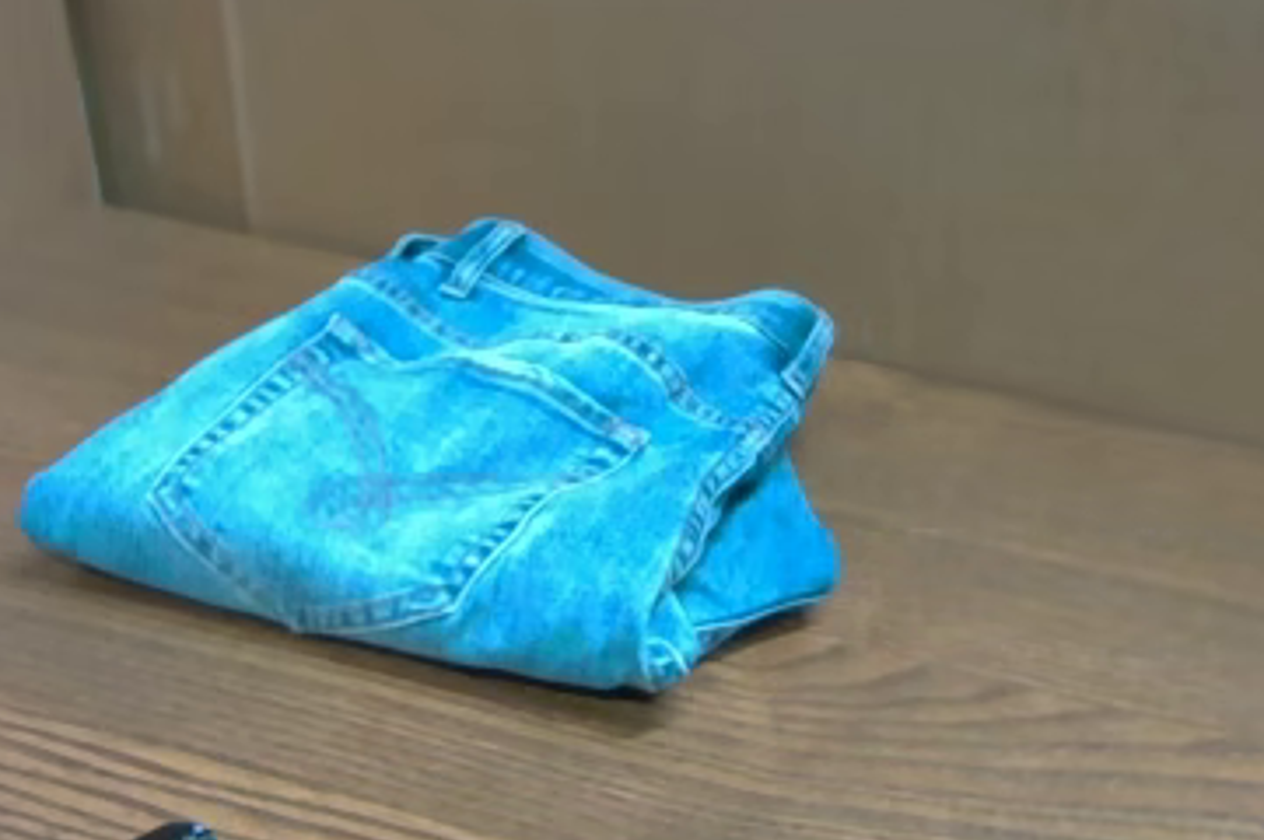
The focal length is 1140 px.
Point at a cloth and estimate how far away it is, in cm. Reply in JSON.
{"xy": [463, 474], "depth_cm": 39.0}
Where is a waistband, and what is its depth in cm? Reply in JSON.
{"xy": [502, 257], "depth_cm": 50.1}
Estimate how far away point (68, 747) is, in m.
0.313
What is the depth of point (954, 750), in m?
0.364
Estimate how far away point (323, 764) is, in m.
0.321
